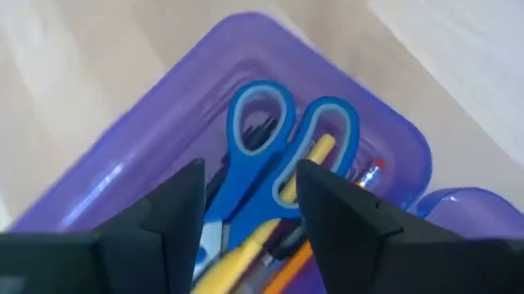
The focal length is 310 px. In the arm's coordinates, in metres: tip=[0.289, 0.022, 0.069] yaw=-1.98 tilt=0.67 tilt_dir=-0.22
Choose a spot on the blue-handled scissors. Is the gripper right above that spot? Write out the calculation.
Blue-handled scissors: pixel (228, 227)
Going straight down, the gripper lands at: (262, 192)
Offset right in the image ≈ -0.018 m
Offset up in the image ≈ -0.018 m
Image right, in the arm's axes = (cos(yaw), sin(yaw)) = (cos(-1.98), sin(-1.98)) = (-0.398, -0.917)
Image up, in the arm's axes = (-sin(yaw), cos(yaw)) = (0.917, -0.398)
Move = offset right * image right + offset up * image up = -0.018 * (-0.398, -0.917) + (-0.018) * (0.917, -0.398) = (-0.009, 0.024) m
Target = tip + move = (0.289, 0.022) + (-0.009, 0.024) = (0.280, 0.046) m
Distance to move = sqrt((-0.009)^2 + 0.024^2) = 0.026 m
Lined up (within 0.02 m)? 0.026 >= 0.02, so no
